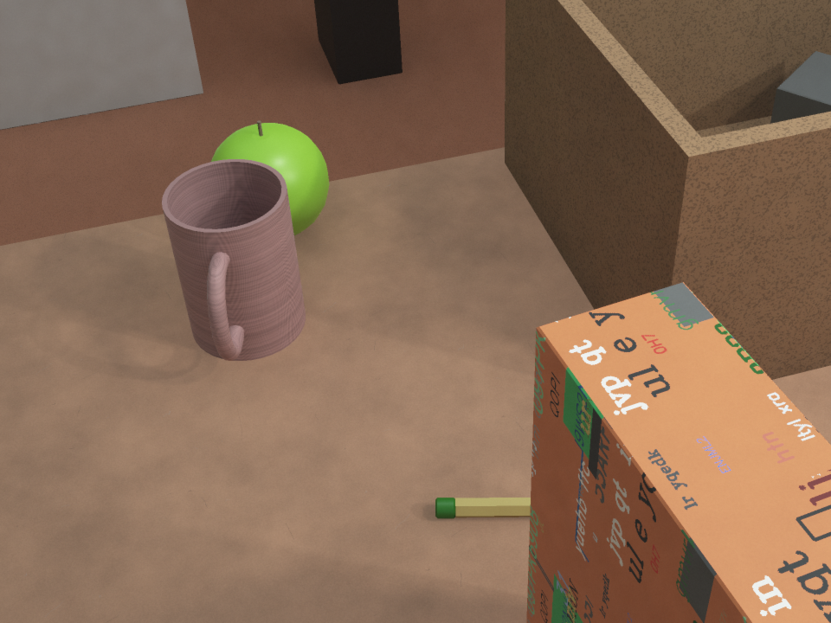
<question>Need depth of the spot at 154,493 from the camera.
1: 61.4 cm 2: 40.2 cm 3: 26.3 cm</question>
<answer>1</answer>
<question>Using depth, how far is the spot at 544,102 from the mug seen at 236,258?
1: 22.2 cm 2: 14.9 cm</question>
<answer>1</answer>
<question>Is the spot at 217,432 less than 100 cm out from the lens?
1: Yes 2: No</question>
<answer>1</answer>
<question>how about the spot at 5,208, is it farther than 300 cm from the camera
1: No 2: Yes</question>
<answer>1</answer>
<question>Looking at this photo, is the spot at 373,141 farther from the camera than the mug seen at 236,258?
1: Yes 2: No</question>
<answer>1</answer>
